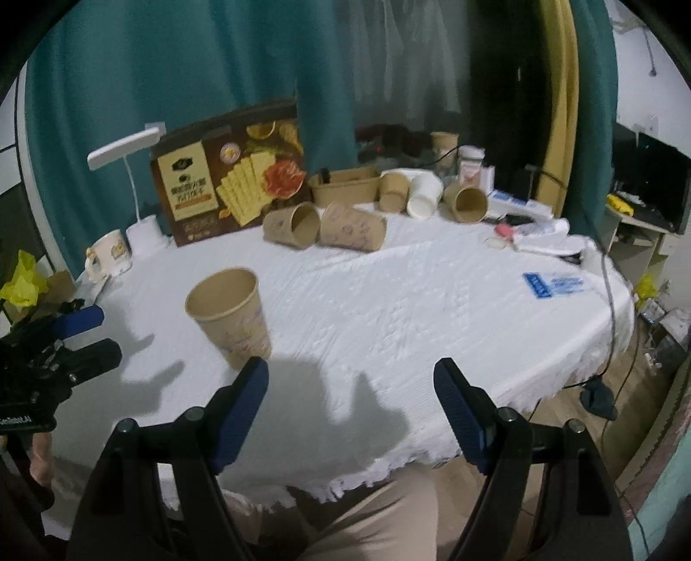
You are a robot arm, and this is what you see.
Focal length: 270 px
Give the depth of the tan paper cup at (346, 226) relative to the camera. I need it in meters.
0.381 m
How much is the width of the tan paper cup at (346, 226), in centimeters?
5.9 cm
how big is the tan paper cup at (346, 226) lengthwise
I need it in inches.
3.8 in
